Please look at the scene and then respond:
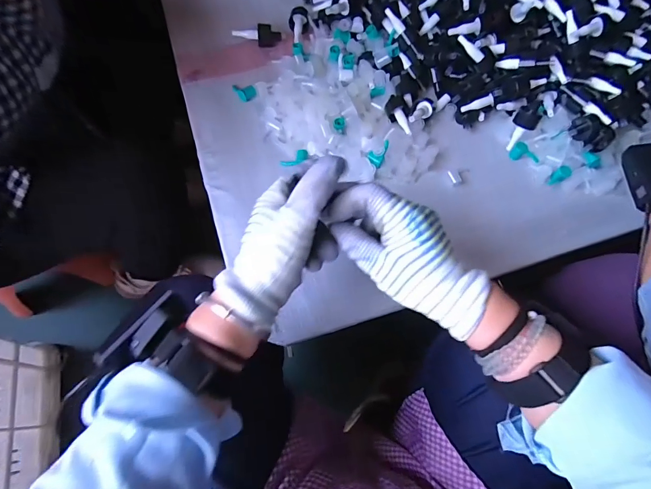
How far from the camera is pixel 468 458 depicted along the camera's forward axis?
39.4 centimetres

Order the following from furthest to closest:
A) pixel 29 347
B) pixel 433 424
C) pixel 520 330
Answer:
pixel 29 347
pixel 433 424
pixel 520 330

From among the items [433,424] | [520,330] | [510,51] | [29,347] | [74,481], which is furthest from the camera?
[29,347]

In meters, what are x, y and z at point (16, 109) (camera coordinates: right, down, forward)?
(-0.322, -0.141, 0.378)

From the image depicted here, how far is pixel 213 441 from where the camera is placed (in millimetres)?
254

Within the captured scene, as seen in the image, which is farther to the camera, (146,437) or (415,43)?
(415,43)

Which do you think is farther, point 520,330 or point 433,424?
point 433,424

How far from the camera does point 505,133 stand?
20.13 inches

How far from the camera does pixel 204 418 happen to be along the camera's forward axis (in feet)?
0.821

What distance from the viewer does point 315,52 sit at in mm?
526

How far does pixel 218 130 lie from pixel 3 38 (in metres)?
0.222

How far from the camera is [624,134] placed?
508 mm

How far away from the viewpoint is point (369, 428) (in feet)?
2.204

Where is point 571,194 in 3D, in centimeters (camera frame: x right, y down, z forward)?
(32.7, -6.6, 48.2)

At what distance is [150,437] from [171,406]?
0.069ft

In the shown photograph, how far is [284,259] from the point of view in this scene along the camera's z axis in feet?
0.888

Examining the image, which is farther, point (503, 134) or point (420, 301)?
point (503, 134)

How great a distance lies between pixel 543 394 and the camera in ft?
0.852

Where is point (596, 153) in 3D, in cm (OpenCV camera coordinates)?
(37.0, -12.4, 49.6)

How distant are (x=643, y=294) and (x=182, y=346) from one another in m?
0.427

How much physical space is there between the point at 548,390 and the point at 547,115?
14.93 inches

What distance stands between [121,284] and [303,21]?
0.606 metres
